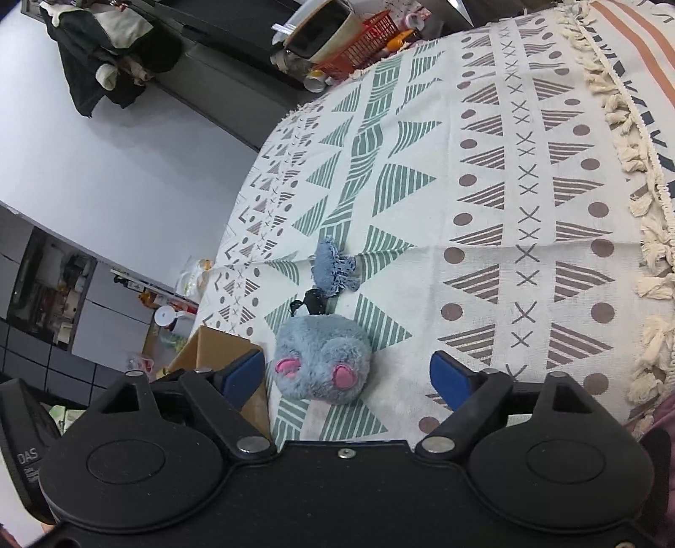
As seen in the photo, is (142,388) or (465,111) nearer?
(142,388)

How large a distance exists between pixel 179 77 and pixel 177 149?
1.282 feet

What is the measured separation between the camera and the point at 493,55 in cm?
30.0

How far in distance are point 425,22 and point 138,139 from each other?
139.8cm

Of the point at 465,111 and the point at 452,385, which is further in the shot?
the point at 465,111

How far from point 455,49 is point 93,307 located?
2747 millimetres

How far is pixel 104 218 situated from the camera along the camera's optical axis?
3.684 ft

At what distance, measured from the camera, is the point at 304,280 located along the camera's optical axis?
396 millimetres

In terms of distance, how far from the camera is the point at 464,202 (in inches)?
10.54

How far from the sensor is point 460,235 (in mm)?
255

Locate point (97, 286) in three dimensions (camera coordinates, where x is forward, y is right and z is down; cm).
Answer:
(194.1, -199.6, 7.0)

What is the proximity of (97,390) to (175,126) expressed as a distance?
8.428 feet

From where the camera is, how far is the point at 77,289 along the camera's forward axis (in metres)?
1.855

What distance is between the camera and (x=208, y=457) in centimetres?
4.9

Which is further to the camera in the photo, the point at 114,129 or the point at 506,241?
the point at 114,129

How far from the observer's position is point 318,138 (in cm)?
52.5

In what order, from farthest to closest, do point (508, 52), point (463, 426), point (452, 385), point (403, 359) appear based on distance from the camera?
point (508, 52)
point (403, 359)
point (452, 385)
point (463, 426)

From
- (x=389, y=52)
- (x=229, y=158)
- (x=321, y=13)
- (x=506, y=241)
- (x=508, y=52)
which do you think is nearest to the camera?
(x=506, y=241)

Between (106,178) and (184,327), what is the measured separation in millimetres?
859

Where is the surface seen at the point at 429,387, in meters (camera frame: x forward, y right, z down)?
(0.230, 0.065, 0.086)

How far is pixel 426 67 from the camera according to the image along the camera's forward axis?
382mm

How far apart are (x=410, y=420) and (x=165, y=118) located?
173.4cm

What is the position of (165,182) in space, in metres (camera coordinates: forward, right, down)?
(1.334, -0.901, -0.473)
